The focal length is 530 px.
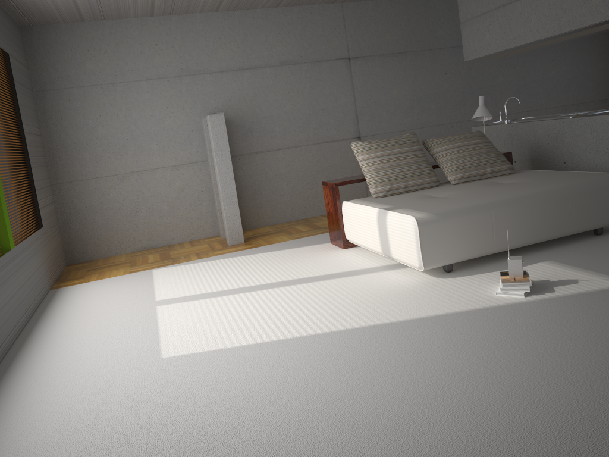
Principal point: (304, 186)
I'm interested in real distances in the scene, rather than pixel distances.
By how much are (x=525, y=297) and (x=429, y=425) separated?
5.28ft

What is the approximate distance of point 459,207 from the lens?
423cm

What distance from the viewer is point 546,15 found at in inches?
238

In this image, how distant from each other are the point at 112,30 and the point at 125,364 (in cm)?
510

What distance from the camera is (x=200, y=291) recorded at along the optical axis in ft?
15.7

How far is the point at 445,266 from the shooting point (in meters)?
4.25

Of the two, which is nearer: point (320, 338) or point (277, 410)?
point (277, 410)

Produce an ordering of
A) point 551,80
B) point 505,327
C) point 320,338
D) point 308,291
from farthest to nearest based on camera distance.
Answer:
point 551,80, point 308,291, point 320,338, point 505,327

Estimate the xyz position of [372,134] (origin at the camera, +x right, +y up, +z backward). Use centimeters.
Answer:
(106, 82, -824)

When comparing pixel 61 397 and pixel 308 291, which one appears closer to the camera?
pixel 61 397

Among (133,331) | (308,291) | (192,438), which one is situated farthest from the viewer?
(308,291)

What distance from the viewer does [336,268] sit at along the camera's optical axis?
4.89 metres

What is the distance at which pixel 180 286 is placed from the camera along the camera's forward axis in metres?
5.07

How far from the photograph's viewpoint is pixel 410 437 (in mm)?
2147

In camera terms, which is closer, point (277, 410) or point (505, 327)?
point (277, 410)

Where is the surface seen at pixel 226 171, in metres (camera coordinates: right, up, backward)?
(-0.98, 0.19, -6.64)

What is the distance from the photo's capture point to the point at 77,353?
366 centimetres

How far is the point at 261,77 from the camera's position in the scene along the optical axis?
25.2 feet

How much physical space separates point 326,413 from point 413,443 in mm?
461

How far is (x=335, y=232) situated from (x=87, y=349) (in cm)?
286

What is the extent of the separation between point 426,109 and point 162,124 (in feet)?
13.6

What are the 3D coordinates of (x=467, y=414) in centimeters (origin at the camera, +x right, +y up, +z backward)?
(70, -98, -225)

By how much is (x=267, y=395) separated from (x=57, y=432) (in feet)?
3.44
